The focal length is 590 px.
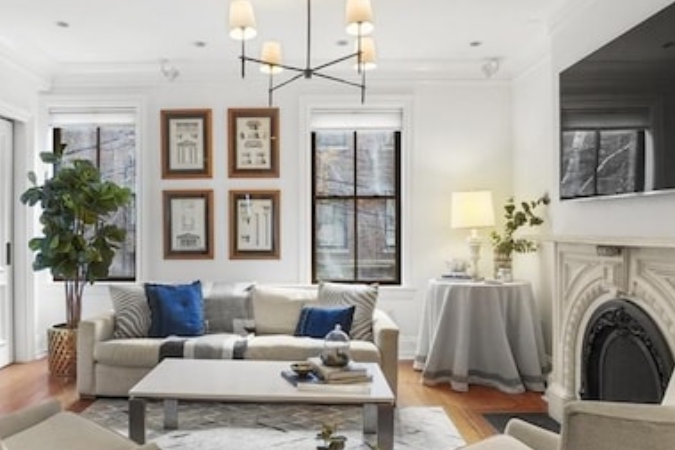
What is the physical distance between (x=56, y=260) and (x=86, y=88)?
72.0 inches

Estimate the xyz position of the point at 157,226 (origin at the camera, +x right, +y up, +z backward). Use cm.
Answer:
(-165, -2, -526)

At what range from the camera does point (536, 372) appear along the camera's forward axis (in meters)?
4.41

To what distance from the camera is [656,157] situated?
2.79 metres

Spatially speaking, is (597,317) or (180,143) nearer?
(597,317)

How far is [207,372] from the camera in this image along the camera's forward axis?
3059mm

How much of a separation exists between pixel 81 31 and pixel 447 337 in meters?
3.60

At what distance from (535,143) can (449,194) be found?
86 centimetres

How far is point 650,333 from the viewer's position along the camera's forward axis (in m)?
2.74

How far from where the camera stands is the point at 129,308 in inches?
167

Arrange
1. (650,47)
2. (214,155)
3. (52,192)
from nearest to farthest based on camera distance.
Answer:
1. (650,47)
2. (52,192)
3. (214,155)

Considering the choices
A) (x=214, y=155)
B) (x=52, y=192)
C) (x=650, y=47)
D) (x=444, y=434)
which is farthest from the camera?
(x=214, y=155)

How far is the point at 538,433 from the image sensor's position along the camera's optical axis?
206cm

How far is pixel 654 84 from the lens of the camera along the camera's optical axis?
279cm

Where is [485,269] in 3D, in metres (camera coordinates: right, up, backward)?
(1.30, -0.40, -5.32)

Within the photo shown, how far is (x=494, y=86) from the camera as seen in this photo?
5379 mm

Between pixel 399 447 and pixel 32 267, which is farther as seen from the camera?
pixel 32 267

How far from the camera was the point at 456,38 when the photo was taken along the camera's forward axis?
15.2ft

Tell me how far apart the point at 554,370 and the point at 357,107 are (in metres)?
2.78

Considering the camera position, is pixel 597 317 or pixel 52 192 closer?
pixel 597 317

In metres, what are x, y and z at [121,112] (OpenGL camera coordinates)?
(-2.01, 1.04, -5.32)

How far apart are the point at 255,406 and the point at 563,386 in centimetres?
194

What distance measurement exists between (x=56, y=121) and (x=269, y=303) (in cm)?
273
